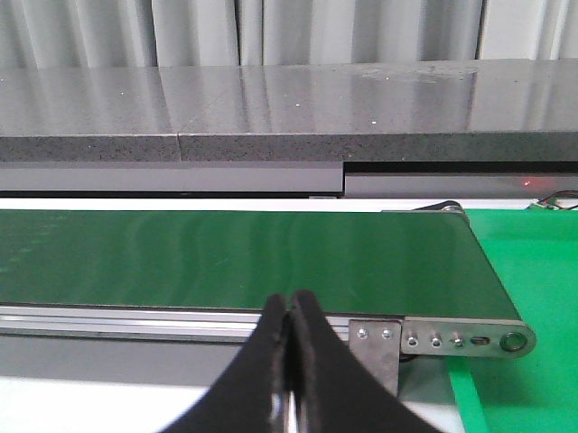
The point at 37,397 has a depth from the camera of 13.7 inches.
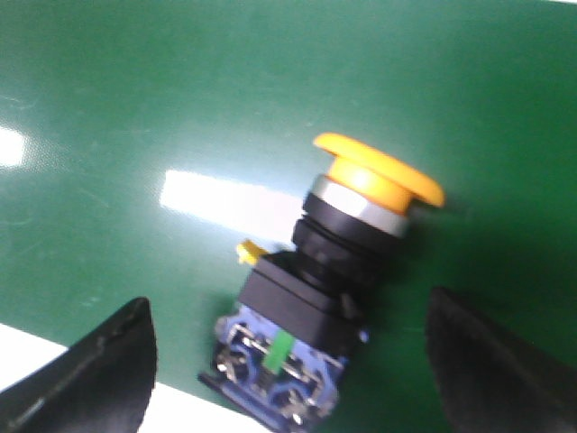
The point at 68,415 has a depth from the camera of 2.9 inches.
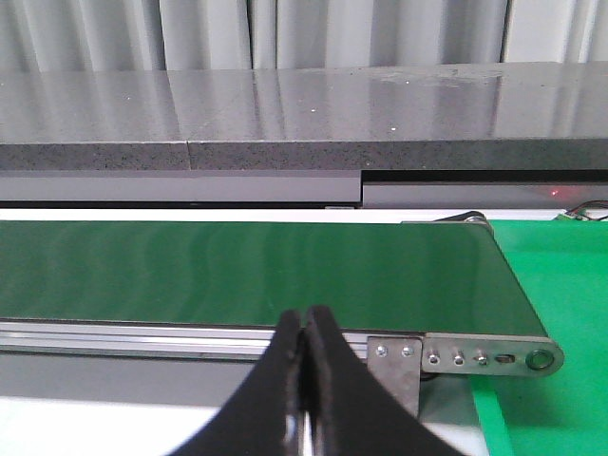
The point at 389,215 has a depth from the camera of 24.0 inches.
